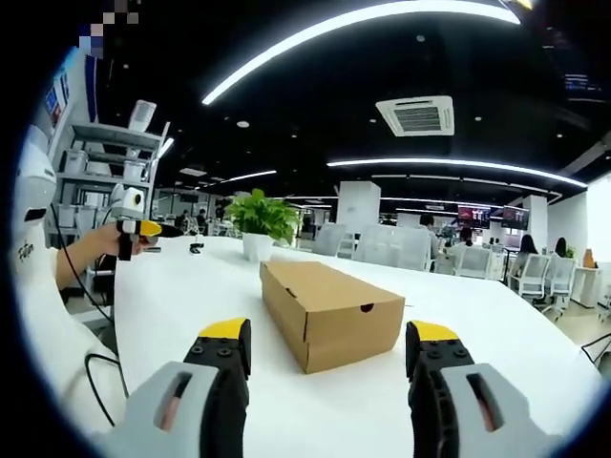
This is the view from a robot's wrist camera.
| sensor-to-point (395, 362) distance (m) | 0.236 |
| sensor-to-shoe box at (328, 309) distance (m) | 0.213 |
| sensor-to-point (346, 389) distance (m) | 0.181 |
